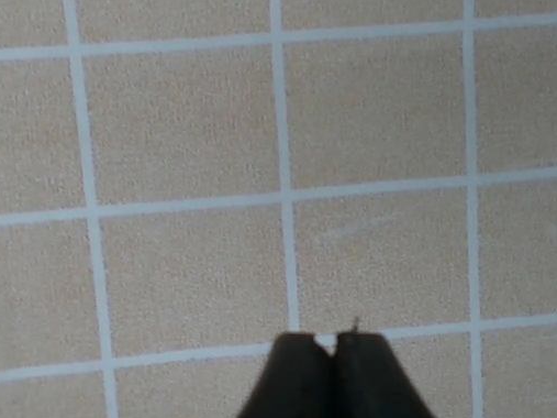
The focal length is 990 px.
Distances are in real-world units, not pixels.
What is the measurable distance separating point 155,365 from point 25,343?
32 millimetres

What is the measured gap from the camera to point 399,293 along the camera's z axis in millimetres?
252

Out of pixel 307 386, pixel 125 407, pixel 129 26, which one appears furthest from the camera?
pixel 125 407

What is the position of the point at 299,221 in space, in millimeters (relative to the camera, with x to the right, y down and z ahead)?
(5, 3, 244)

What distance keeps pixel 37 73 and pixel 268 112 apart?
5.4 centimetres

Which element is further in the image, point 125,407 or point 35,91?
point 125,407

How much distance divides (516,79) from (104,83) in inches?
3.92

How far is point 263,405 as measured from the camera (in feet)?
0.32

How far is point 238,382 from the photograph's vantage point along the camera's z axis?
25.3 cm

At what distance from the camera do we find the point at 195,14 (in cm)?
22.9

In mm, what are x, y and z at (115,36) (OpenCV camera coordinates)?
(-37, -40, 228)

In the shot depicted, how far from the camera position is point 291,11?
23.1cm

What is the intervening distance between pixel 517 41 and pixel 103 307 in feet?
0.39

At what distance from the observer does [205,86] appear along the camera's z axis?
23.3cm

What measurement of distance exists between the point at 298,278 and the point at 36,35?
0.09 meters

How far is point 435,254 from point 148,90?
0.08 metres

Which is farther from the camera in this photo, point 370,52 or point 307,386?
point 370,52

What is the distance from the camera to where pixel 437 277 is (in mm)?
252

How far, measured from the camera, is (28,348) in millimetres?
245

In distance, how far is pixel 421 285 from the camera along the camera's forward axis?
252 millimetres

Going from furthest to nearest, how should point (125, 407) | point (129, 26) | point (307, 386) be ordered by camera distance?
point (125, 407)
point (129, 26)
point (307, 386)

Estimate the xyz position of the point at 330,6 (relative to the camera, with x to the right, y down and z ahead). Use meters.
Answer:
(0.012, -0.048, 0.232)
